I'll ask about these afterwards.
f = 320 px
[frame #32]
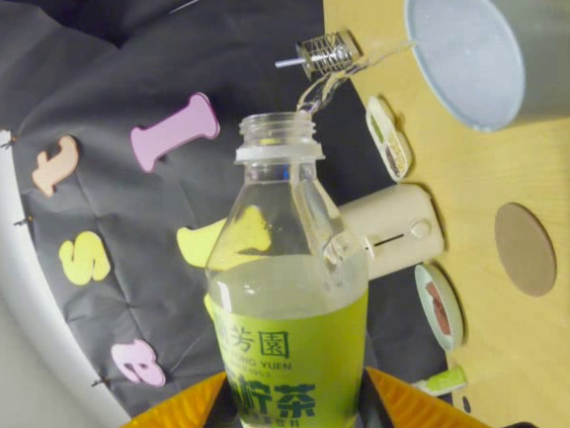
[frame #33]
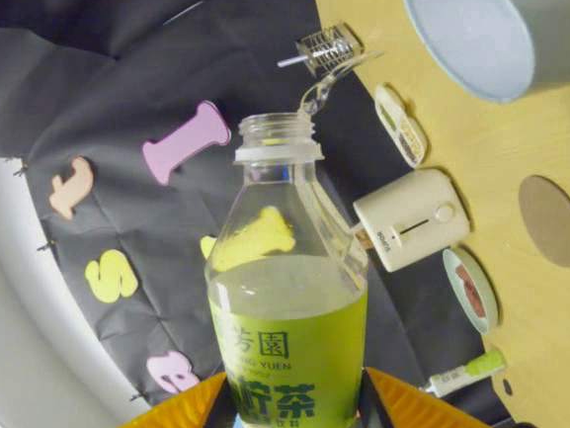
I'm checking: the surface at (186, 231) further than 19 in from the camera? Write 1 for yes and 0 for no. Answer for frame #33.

1

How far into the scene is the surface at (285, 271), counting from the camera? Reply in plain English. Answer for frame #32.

Maybe 3.8 in.

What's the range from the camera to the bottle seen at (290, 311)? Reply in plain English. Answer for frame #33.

About 3.6 in from the camera.

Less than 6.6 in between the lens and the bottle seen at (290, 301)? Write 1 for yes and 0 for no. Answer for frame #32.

1

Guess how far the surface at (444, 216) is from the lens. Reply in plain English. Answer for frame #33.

19.0 in.

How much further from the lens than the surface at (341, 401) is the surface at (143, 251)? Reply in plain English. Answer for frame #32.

Looks like 31.0 in.

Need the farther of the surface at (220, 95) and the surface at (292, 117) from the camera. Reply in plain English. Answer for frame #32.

The surface at (220, 95) sits farther back.

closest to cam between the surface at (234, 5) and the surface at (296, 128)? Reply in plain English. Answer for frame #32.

Should be the surface at (296, 128).

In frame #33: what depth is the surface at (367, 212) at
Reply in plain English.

It's roughly 19.8 in from the lens.

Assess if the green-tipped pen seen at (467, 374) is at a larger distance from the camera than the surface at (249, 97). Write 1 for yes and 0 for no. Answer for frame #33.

0

